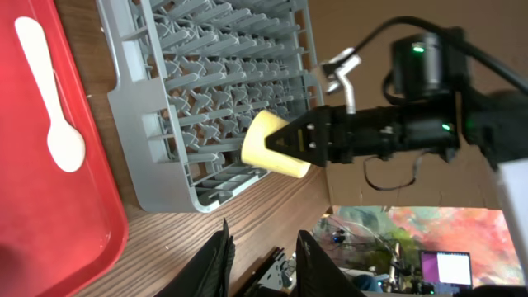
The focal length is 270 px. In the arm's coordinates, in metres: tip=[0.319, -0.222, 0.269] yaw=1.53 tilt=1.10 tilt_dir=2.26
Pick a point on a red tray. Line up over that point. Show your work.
Red tray: pixel (64, 228)
Spot straight below the gripper: (17, 212)
Gap right in the picture ≈ 0.040 m
Gap up in the picture ≈ -0.017 m
Picture right, in the arm's axes = (cos(yaw), sin(yaw)) = (cos(1.53), sin(1.53)) = (0.041, 0.999)
Picture up, in the arm's axes = (-sin(yaw), cos(yaw)) = (-0.999, 0.041)
Move = gap right · picture right + gap up · picture up = 0.040 · (0.041, 0.999) + (-0.017) · (-0.999, 0.041) = (0.019, 0.039) m
Target = tip + move = (0.319, -0.222) + (0.019, 0.039) = (0.338, -0.183) m
Length of the move = √(0.019² + 0.039²) = 0.043 m
Lined up before moving (within 0.02 m)? 0.043 ≥ 0.02, so no
